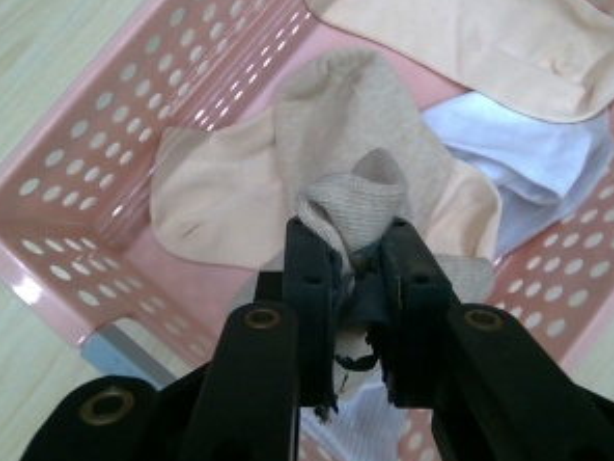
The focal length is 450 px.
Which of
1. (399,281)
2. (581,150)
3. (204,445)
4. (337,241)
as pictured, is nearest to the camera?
(204,445)

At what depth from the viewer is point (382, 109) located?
8.29 inches

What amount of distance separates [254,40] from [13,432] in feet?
0.819

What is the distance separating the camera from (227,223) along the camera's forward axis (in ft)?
0.794

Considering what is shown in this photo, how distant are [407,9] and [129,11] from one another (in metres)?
0.157

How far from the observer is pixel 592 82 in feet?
0.805

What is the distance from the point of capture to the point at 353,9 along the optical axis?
0.250m

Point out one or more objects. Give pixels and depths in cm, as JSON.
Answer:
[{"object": "tan sock", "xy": [355, 200], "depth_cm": 10.6}]

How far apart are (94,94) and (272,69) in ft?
0.347

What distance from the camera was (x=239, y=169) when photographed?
0.243 meters

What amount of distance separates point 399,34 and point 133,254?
0.626 ft

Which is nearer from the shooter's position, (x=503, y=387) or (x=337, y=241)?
(x=503, y=387)

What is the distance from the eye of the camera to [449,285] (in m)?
0.080

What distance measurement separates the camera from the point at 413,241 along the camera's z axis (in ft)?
0.328

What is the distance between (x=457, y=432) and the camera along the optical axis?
7.1cm

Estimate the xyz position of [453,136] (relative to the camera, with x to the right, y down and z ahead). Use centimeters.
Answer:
(7.5, -4.9, 23.2)

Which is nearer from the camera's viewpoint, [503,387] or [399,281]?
[503,387]

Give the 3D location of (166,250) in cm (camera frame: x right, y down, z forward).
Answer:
(-7.5, 1.1, 24.1)
